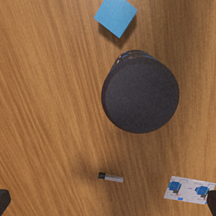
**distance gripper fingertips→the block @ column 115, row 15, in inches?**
7.4 in

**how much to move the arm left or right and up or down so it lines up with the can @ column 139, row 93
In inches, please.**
right 0.8 in and up 1.6 in

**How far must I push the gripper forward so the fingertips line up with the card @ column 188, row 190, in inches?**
7.8 in

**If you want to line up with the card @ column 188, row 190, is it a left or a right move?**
right

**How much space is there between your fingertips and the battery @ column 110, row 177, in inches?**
9.1 in

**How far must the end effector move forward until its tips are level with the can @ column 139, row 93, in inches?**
2.8 in

